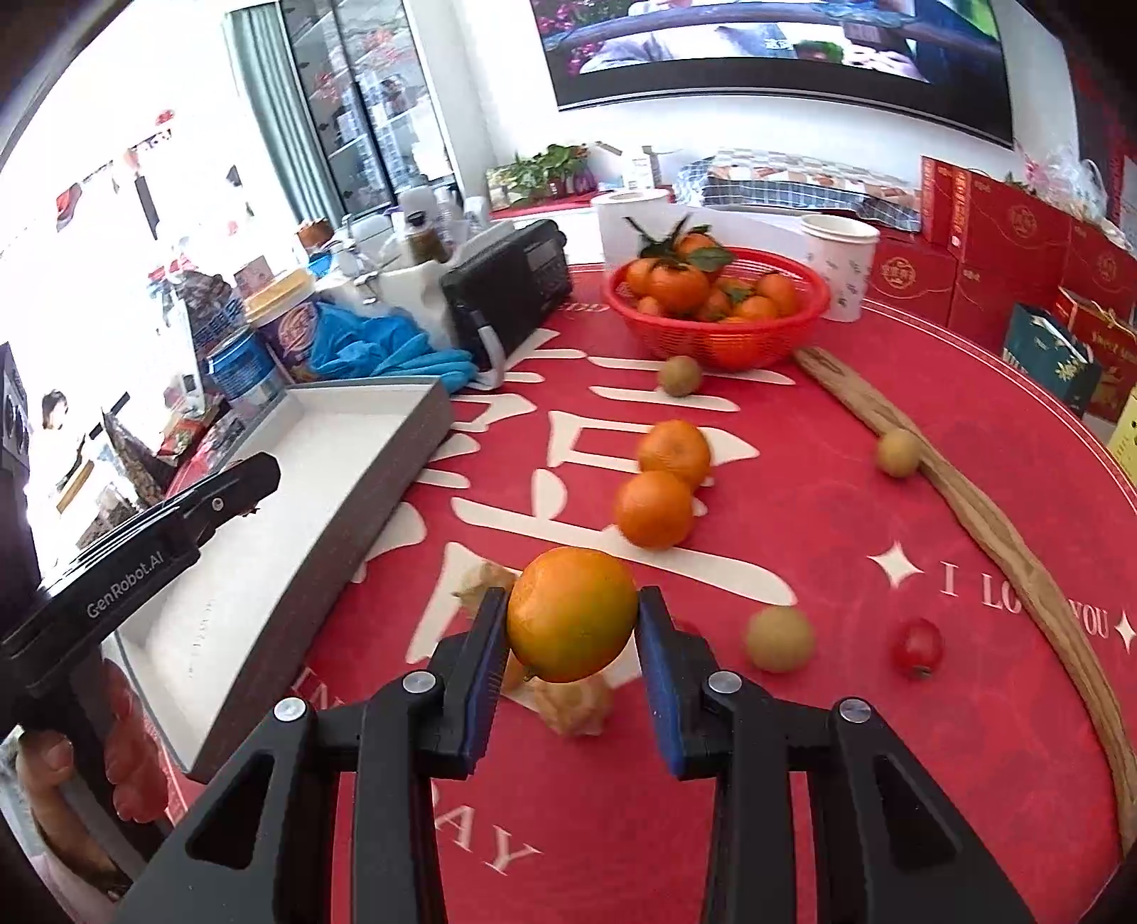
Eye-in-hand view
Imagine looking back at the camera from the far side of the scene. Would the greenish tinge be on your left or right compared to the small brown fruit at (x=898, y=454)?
Right.

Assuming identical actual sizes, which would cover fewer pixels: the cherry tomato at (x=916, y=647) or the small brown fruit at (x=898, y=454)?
The small brown fruit.

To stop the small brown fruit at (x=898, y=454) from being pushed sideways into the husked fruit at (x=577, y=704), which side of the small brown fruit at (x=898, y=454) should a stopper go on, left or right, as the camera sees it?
Left.

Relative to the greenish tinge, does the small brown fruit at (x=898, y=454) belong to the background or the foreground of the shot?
The background.

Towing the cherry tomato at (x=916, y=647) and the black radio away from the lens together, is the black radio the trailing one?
No.

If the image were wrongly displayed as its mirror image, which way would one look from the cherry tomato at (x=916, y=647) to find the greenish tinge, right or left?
Right.

